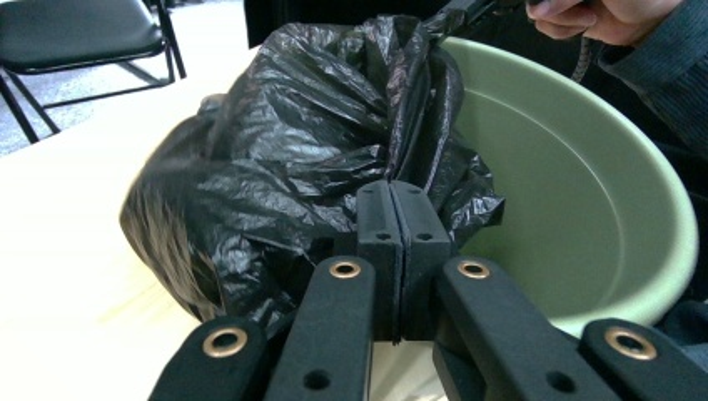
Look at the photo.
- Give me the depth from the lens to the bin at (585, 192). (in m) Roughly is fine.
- 0.22 m.
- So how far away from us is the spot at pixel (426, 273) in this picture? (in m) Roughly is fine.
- 0.08 m.
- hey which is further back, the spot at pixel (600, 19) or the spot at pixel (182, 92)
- The spot at pixel (182, 92).
